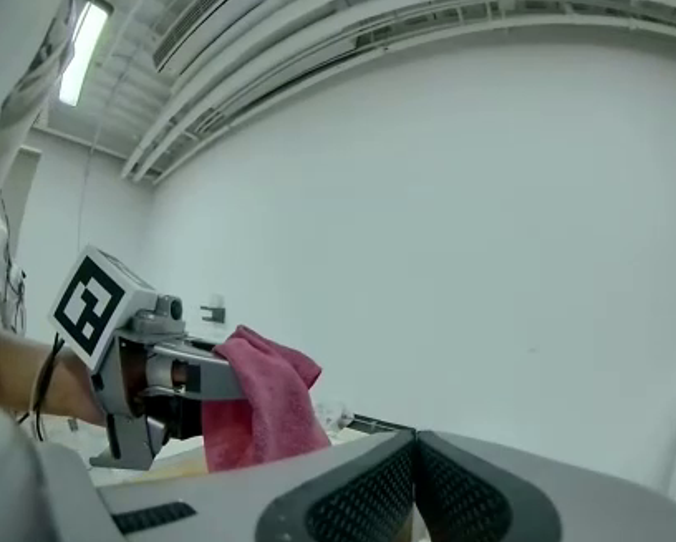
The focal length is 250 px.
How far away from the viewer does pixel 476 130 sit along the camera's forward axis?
0.886 metres

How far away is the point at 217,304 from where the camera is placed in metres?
1.752

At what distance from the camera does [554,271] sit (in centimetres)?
62.7

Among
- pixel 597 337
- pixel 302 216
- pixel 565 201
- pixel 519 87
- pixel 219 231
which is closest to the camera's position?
pixel 597 337

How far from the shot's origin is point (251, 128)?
196.6 centimetres

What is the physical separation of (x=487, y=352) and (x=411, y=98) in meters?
1.228

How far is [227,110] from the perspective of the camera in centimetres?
199.7

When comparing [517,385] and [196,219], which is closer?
[517,385]

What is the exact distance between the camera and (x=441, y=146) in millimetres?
966

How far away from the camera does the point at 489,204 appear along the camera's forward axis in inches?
31.67

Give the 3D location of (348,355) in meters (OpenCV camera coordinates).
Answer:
(0.037, 0.363, 1.048)

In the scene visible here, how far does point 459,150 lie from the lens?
2.997 feet

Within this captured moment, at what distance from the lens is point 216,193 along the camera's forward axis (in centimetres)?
206.3

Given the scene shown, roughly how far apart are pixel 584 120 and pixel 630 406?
1.115m

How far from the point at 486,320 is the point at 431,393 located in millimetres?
344

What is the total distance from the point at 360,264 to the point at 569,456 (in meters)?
1.117

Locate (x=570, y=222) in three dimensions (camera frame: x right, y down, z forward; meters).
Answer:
(0.771, -0.201, 0.616)

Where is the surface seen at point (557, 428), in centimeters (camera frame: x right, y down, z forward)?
(69.9, 51.6, 50.4)

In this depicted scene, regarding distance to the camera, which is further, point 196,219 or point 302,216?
point 196,219

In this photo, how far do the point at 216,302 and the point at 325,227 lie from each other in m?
1.042

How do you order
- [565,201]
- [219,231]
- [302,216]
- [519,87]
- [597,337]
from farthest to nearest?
[219,231]
[302,216]
[519,87]
[565,201]
[597,337]

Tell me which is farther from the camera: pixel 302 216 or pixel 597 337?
pixel 302 216

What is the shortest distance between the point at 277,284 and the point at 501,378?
1170 mm
